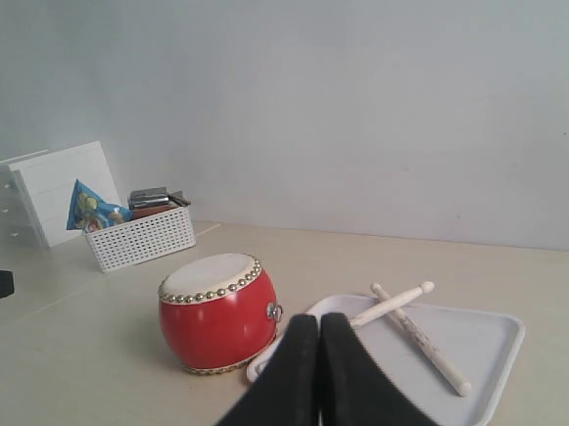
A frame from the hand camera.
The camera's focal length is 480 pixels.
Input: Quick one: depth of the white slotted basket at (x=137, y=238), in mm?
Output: It's roughly 973 mm from the lens.
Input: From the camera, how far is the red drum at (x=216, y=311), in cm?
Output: Roughly 52.3 cm.
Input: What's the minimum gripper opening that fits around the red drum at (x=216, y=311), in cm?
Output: The red drum at (x=216, y=311): about 13.4 cm.
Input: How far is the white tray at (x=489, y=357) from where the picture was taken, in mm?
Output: Its depth is about 476 mm.
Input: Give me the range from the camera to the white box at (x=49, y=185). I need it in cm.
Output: It's roughly 127.2 cm from the lens.
